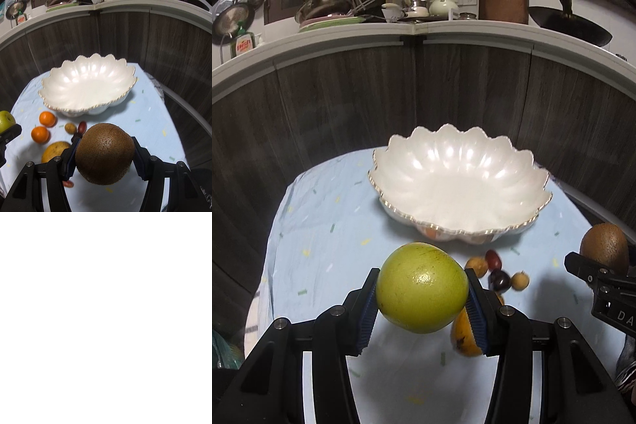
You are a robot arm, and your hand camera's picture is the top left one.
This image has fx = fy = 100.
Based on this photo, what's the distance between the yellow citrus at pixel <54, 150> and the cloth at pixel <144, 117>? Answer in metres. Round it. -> ~0.21 m
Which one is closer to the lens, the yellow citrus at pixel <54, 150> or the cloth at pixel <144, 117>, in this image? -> the yellow citrus
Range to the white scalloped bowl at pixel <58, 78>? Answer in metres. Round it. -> ~0.32 m
